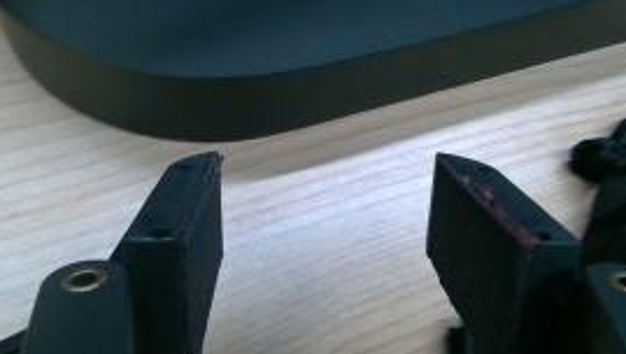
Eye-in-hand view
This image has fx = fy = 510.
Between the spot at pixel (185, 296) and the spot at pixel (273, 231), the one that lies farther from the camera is the spot at pixel (273, 231).
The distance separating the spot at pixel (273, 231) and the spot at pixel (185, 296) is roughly 0.07 m.
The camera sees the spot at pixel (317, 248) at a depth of 0.14 m.
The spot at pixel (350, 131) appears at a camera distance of 0.16 m.
